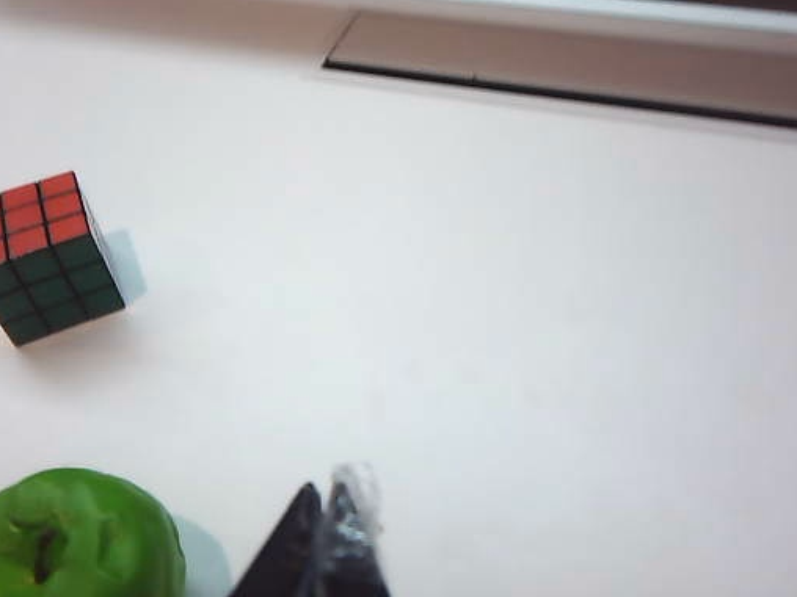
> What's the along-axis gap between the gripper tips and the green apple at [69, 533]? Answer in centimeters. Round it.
Estimated 8 centimeters.
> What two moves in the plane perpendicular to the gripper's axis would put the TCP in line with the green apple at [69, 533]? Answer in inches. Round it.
You'd move 4 inches to the left and 5 inches down.
